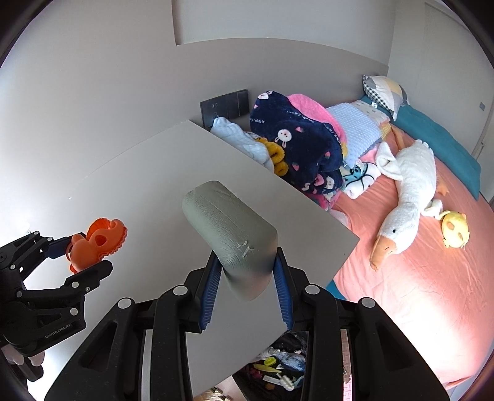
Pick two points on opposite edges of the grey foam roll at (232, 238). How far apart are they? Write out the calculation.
Physical span ≈ 3.2 cm
Edges: (213, 250), (263, 219)
Span in pixels = √((263 − 213)² + (250 − 219)²) = 59 px
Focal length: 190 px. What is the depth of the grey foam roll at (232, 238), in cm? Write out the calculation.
Depth = focal length × physical span / span in pixels = 190 × 3.2 / 59 = 10.3 cm
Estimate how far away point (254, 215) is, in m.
0.107
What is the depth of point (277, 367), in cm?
60.7
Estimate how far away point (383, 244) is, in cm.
48.7
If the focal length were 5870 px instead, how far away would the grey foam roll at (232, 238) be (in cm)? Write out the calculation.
Depth = focal length × physical span / span in pixels = 5870 × 3.2 / 59 = 318.4 cm
